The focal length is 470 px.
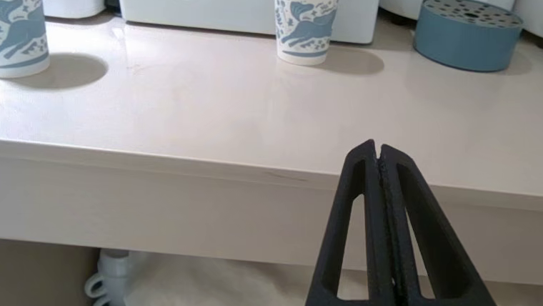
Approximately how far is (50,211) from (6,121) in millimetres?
74

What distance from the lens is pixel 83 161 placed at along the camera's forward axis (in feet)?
1.148

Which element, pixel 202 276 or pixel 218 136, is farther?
pixel 202 276

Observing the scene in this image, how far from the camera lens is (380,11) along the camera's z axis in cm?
65.4

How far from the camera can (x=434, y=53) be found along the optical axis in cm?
51.6

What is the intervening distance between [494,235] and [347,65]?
23.7cm

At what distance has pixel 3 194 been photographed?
0.382 meters

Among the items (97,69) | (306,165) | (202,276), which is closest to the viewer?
(306,165)

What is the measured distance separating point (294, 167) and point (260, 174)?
0.081 feet

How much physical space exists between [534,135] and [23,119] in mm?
413

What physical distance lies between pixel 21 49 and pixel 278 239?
25.7cm

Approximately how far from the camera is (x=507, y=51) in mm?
498

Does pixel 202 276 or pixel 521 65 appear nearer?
pixel 521 65

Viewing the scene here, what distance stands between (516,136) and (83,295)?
618mm

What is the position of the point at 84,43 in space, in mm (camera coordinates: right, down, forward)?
(-180, -106, 491)

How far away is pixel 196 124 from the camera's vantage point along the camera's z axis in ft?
1.229

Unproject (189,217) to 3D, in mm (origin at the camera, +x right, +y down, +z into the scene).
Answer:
(-62, 50, 371)

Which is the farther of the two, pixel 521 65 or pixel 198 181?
pixel 521 65

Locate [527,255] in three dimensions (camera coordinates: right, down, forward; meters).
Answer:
(0.211, 0.084, 0.354)

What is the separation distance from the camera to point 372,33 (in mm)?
534

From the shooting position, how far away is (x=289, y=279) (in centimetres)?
63.5

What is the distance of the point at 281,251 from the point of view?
0.384 metres

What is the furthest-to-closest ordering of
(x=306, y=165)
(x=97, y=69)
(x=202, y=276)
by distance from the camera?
(x=202, y=276), (x=97, y=69), (x=306, y=165)
